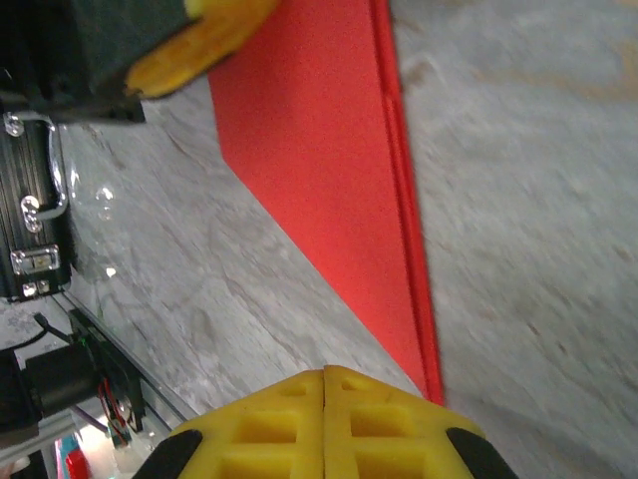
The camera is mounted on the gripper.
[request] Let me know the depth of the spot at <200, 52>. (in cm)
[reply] 13.1cm
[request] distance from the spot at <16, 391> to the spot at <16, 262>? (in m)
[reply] 0.123m
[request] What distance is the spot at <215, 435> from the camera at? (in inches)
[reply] 2.5in
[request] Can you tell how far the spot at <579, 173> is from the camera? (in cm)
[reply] 8.2cm
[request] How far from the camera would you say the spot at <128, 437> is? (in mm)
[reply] 391mm
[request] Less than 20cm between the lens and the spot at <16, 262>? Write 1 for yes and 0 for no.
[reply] 0
